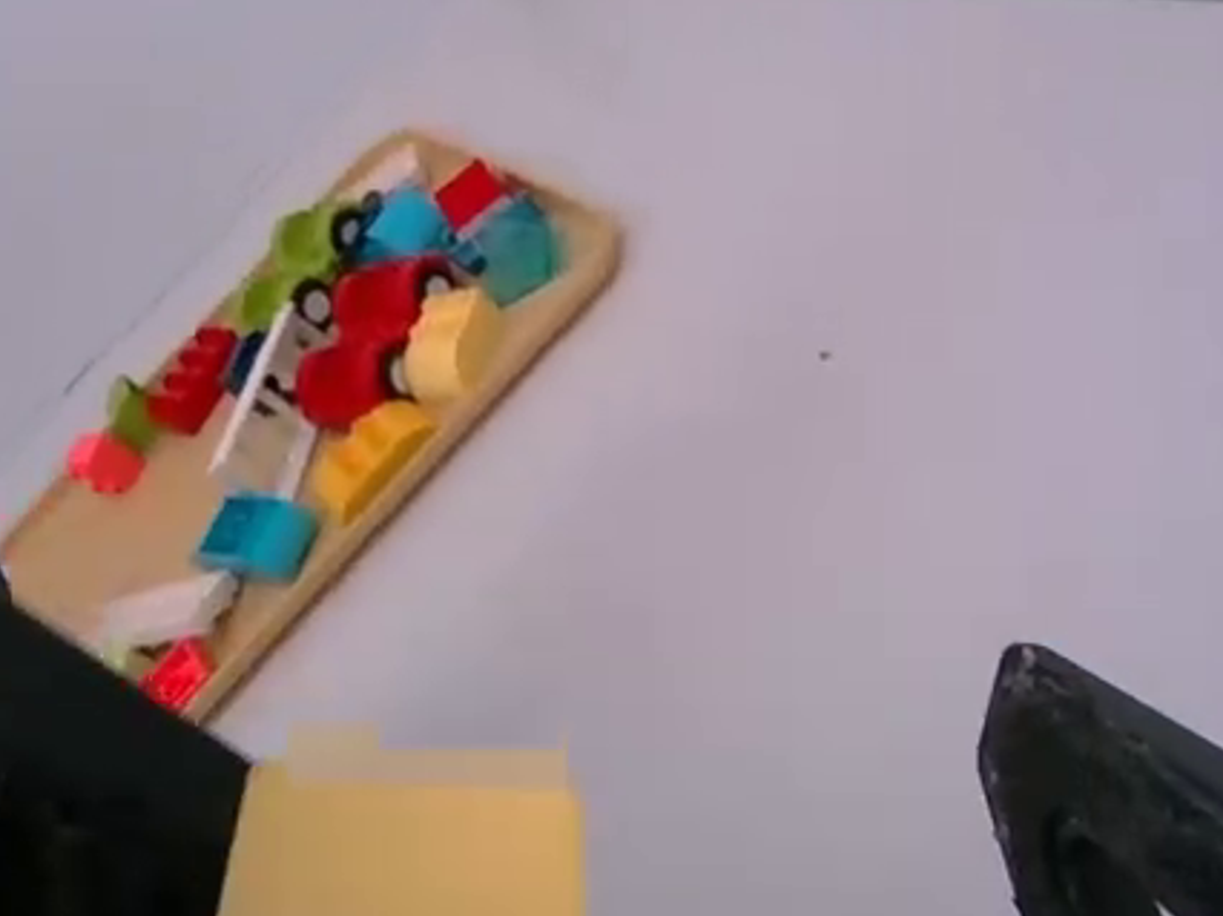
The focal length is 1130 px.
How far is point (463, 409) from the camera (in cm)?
48.8
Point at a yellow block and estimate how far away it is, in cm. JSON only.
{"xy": [400, 865], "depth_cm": 10.3}
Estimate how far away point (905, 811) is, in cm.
28.2
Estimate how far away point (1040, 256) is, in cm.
36.4
